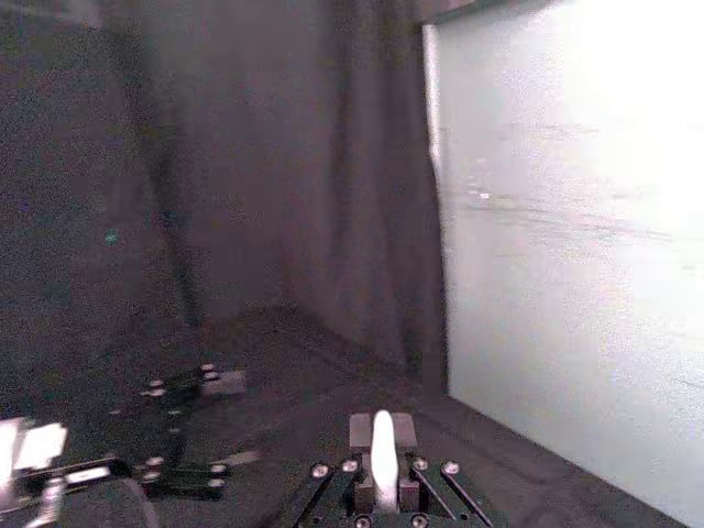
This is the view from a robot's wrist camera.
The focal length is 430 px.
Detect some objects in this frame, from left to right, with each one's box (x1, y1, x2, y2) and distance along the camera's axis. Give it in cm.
1. black curtain: [21, 0, 444, 389], 76.6 cm
2. whiteboard: [429, 0, 704, 527], 61.9 cm

